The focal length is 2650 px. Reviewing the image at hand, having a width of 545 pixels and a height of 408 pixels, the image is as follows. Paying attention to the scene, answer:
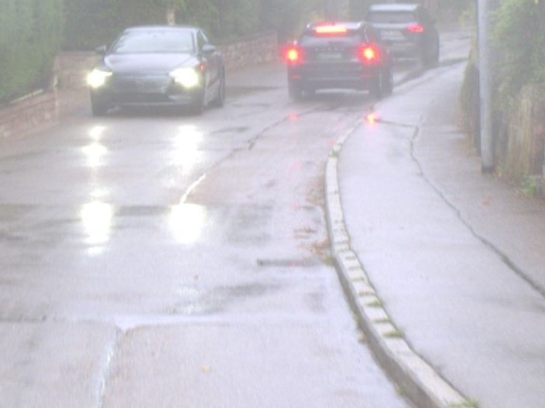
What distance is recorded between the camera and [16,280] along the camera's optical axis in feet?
51.4

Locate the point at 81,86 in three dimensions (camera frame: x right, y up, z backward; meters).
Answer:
(-3.15, 1.93, -43.77)

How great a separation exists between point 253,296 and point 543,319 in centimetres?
258

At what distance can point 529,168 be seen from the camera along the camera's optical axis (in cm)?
2428

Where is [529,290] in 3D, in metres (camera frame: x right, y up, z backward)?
(1.35, -0.45, -14.15)

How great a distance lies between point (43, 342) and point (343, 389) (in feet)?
6.93

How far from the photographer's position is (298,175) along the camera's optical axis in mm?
25854

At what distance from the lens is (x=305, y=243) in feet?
59.5

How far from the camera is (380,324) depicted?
547 inches

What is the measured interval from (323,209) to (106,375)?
31.0ft

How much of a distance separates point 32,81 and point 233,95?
6.24 m

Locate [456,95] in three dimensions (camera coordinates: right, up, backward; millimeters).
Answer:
(2819, 1664, -40916)

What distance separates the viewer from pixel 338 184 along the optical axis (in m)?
24.6

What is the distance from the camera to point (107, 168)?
1058 inches

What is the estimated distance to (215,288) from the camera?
15.4m

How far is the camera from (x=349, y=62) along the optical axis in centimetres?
4925
